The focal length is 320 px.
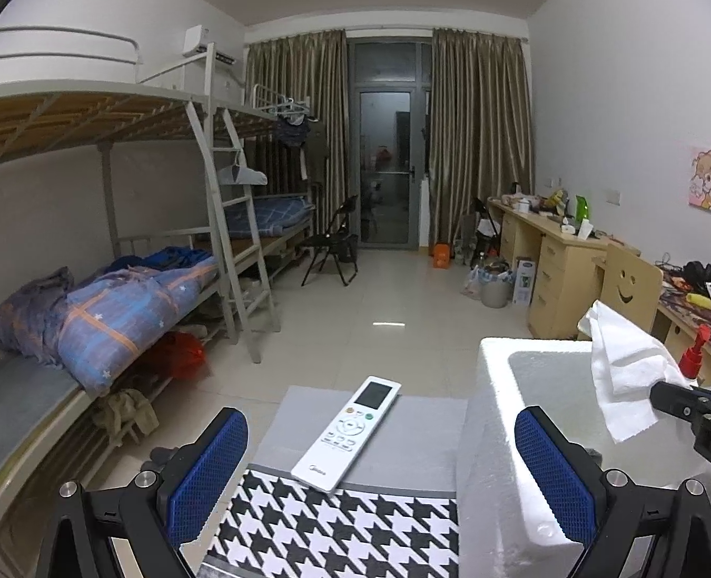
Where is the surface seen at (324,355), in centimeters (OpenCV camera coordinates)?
(-18.3, 38.8, 187.5)

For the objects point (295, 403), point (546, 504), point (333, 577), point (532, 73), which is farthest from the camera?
point (532, 73)

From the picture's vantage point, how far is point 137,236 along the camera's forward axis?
1.840 metres

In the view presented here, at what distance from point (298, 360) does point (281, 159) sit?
2662 mm

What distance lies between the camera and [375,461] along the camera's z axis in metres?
0.319

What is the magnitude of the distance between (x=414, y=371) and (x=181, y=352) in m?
1.248

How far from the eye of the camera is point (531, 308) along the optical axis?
1995 mm

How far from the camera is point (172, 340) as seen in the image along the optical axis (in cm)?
153.6

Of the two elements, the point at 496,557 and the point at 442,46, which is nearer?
the point at 496,557

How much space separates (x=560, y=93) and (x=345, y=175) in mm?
2512

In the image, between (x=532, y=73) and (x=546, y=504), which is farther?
(x=532, y=73)

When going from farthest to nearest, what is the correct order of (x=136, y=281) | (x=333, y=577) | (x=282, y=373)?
(x=282, y=373)
(x=136, y=281)
(x=333, y=577)

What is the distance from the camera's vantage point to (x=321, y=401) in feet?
1.376

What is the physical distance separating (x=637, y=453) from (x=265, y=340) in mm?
2043

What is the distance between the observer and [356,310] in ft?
7.958

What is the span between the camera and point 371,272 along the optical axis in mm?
3192

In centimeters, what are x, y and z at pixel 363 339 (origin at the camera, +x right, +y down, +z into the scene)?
(5.1, 31.9, 203.5)

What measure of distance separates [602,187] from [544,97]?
154.5cm

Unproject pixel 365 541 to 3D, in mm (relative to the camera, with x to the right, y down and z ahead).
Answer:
(4, 226, 227)

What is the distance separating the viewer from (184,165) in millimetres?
2599

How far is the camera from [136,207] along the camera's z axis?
81.96 inches

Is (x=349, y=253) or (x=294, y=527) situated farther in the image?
(x=349, y=253)

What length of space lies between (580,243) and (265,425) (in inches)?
72.33
